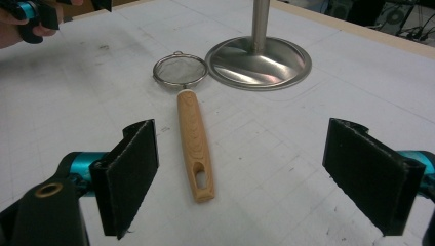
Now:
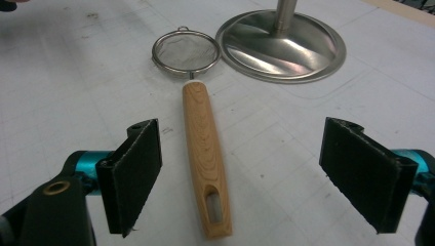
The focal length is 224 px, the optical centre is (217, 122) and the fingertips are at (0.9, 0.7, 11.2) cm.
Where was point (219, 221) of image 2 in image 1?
[204, 187]
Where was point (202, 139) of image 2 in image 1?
[192, 131]
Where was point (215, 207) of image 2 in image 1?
[202, 180]
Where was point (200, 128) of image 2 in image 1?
[190, 123]
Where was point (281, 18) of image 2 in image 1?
[256, 41]
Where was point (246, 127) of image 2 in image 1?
[229, 124]
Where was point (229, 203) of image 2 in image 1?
[213, 176]
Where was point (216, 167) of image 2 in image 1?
[203, 150]
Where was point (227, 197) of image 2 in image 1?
[211, 172]
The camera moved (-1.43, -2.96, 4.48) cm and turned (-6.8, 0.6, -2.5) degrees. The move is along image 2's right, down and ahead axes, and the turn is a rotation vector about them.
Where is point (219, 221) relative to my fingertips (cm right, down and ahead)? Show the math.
Same point in image 1: (204, 187)
Lens distortion: small
With the camera's turn undone = (204, 187) rotated by (6.8, -0.6, 2.5) degrees = (200, 158)
Shift in y = 158 - 221 = -63 px
Pixels from centre = 158 - 122 = 36 px
Depth = (focal length * move down - pixels from centre * move ahead) / shift = (224 * (-2.96) - 36 * 4.48) / (-63) = (-663.04 - 161.28) / (-63) = -824.32 / (-63) = 13.1 cm
Right of the camera = (x - centre x) * depth / focal length = (219 - 217) * 13.1 / 224 = 0.1 cm
Down from the camera = (y - centre y) * depth / focal length = (221 - 122) * 13.1 / 224 = 5.8 cm
Offset = (right, down, depth) - fingertips = (0.1, 5.8, 13.1) - (0.9, 0.7, 11.2) = (-0.8, 5.1, 1.9) cm
Would the fingertips close on that exact spot? no
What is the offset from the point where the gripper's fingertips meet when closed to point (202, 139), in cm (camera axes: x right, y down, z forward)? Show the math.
Same point in image 1: (192, 131)
Lens distortion: small
With the camera's turn undone = (192, 131) rotated by (6.8, -0.6, 2.5) degrees = (190, 103)
Shift in y = 103 - 139 = -36 px
Pixels from centre = 103 - 122 = -19 px
Depth = (focal length * move down - pixels from centre * move ahead) / shift = (224 * (-2.96) - (-19) * 4.48) / (-36) = (-663.04 - (-85.12)) / (-36) = -577.92 / (-36) = 16.1 cm
Right of the camera = (x - centre x) * depth / focal length = (202 - 217) * 16.1 / 224 = -1.1 cm
Down from the camera = (y - centre y) * depth / focal length = (139 - 122) * 16.1 / 224 = 1.2 cm
Offset = (right, down, depth) - fingertips = (-1.1, 1.2, 16.1) - (0.9, 0.7, 11.2) = (-2.0, 0.5, 4.9) cm
Would the fingertips close on that exact spot? no
